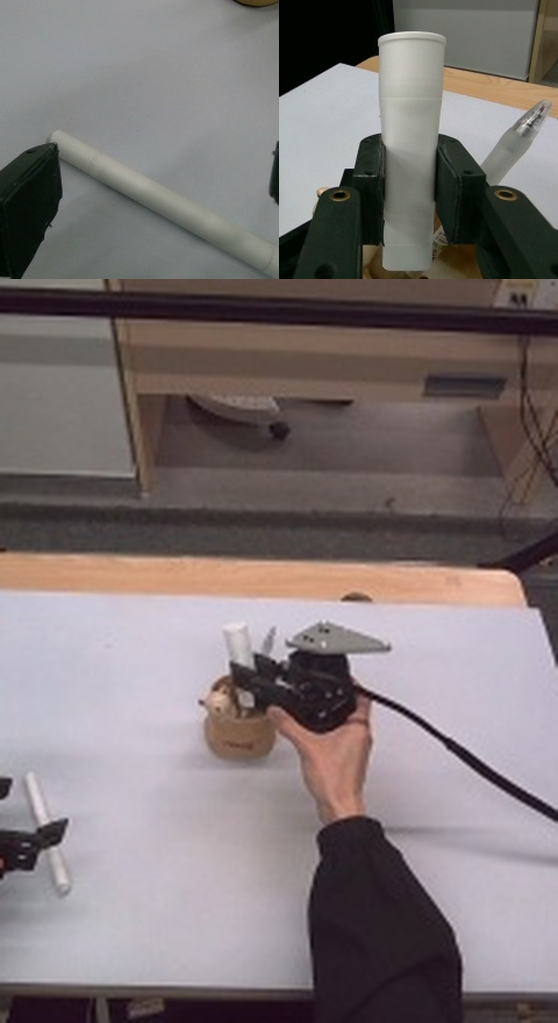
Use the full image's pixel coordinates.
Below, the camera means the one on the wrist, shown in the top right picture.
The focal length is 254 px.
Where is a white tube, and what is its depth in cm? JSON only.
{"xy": [412, 116], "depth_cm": 8.5}
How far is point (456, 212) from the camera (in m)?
0.071
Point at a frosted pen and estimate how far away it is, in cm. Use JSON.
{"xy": [513, 142], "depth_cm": 10.5}
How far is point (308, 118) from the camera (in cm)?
38.3
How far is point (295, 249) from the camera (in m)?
0.063
